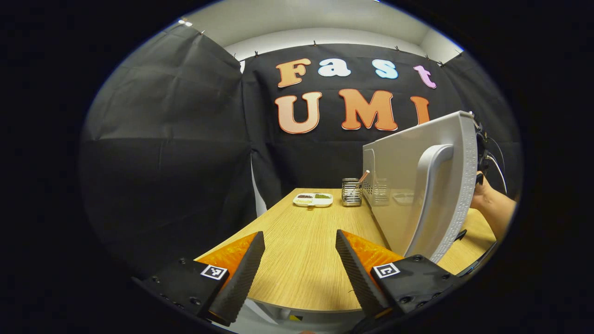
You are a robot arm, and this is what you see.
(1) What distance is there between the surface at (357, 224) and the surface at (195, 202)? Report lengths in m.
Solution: Roughly 0.663 meters
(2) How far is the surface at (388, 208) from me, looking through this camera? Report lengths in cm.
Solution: Roughly 26.8 centimeters
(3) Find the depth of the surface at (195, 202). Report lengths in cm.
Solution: Roughly 55.1 centimeters
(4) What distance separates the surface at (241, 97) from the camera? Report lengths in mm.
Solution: Roughly 931 millimeters
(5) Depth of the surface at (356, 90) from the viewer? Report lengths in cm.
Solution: Roughly 78.1 centimeters
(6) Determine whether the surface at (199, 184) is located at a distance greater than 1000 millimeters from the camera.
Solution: No
